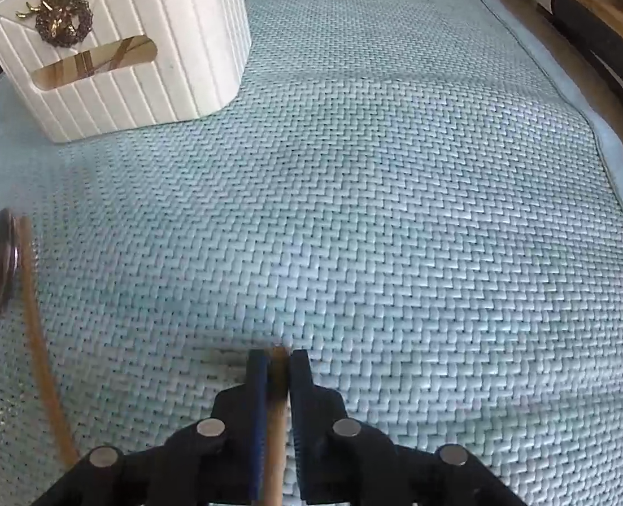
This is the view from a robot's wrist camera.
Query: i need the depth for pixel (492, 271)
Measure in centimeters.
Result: Roughly 14.4 centimeters.
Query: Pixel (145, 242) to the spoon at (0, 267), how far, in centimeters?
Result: Around 9.0 centimeters, point to point.
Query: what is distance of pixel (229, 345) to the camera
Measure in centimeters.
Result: Around 13.0 centimeters.
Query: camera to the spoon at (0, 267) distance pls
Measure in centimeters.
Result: About 13.0 centimeters from the camera.
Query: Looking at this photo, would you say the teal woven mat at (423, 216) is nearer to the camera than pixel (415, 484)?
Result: No.
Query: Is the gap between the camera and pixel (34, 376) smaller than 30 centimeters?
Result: Yes.
